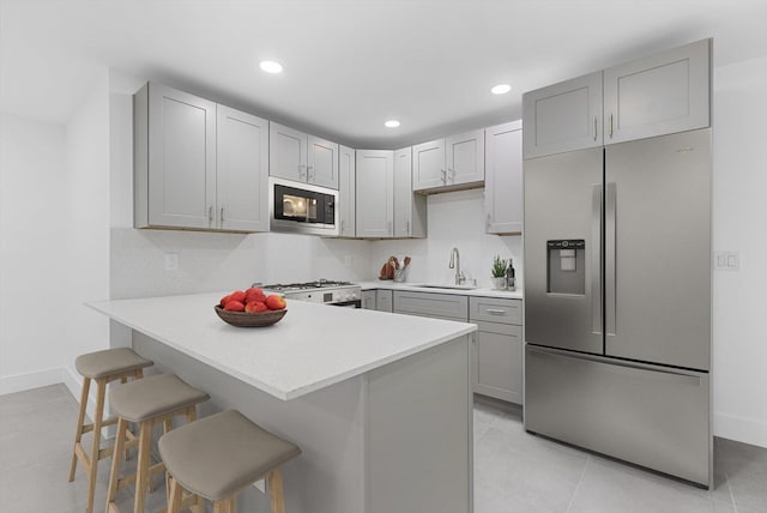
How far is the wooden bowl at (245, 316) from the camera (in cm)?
148.1
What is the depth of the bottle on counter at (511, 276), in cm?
327.5
